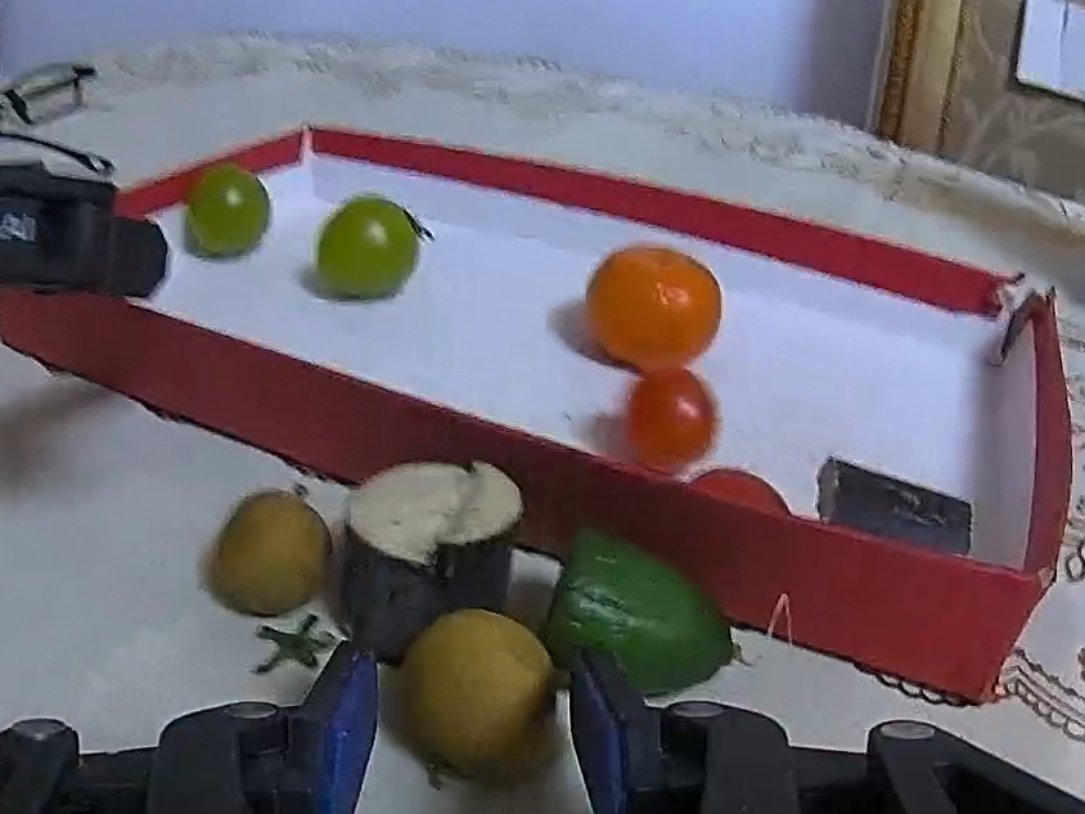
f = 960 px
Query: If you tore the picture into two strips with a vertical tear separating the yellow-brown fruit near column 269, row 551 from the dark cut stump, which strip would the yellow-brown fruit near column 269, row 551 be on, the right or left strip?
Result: Left.
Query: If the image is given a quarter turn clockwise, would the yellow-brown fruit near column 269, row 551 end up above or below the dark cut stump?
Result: Above.
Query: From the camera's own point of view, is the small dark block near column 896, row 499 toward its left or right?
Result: Right.
